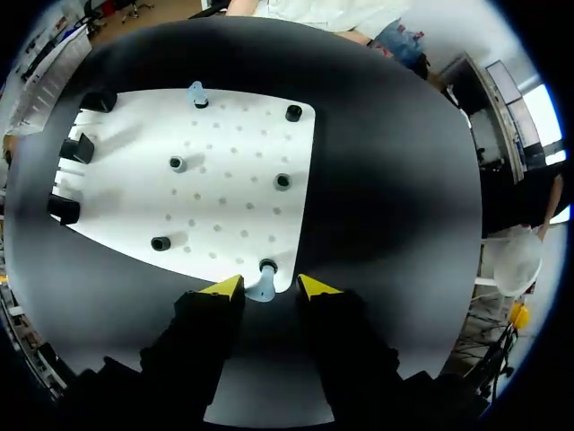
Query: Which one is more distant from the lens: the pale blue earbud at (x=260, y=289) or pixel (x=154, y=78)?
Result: That's pixel (x=154, y=78).
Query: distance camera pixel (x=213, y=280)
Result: It's roughly 0.127 m from the lens.
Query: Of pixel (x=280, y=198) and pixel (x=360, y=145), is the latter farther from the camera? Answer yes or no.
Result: yes
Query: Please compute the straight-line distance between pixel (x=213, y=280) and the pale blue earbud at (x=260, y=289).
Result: Approximately 0.053 m.
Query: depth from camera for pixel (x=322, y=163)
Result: It's roughly 0.155 m from the lens.
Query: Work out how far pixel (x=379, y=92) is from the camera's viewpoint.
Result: Looks like 0.178 m.
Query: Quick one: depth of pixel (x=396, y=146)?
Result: Somewhere near 0.171 m.
